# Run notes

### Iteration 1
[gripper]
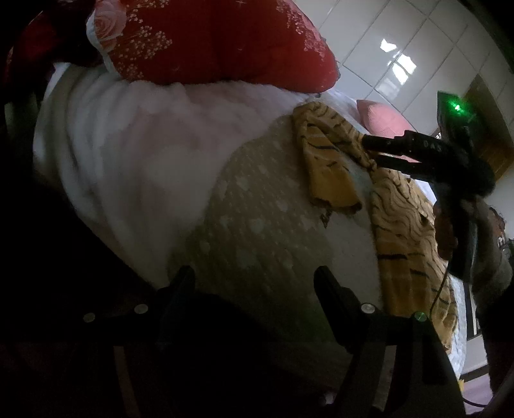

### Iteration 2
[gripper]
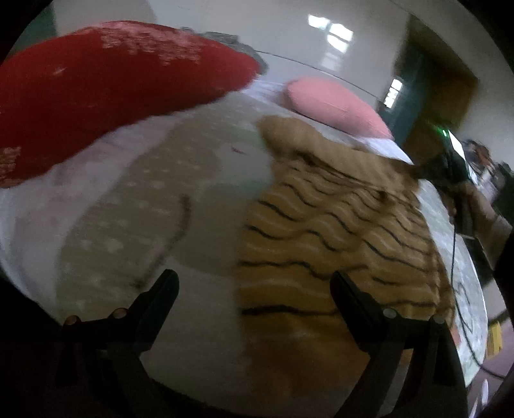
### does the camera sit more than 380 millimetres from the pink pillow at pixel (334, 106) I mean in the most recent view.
yes

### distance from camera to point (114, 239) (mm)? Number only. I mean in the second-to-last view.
242

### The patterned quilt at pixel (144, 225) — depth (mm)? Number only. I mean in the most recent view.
177

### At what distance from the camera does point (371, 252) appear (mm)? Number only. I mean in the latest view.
216

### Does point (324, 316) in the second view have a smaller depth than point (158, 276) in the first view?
yes

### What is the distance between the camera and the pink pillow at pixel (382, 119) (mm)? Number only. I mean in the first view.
552

